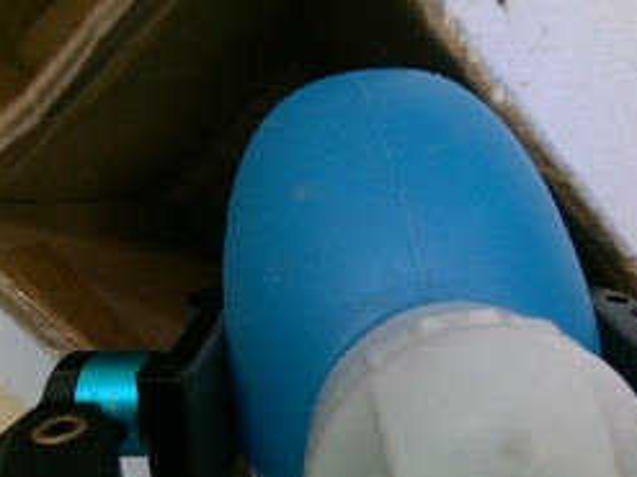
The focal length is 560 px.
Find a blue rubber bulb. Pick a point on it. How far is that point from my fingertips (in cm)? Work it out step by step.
Where the fingertips would meet: pixel (403, 346), depth ~ 11.4 cm
Blue rubber bulb: pixel (395, 215), depth ~ 8.1 cm
Forward = object depth - fingertip depth = 8.1 - 11.4 = -3.3 cm
Right of the fingertips ~ -0.4 cm
Down from the fingertips ~ -2.1 cm
Total distance = sqrt(forward**2 + right**2 + down**2) = sqrt((-3.3)**2 + (-0.4)**2 + (-2.1)**2) = 3.9 cm
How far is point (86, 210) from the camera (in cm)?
17.3
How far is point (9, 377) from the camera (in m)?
0.284
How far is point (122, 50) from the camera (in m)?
0.112
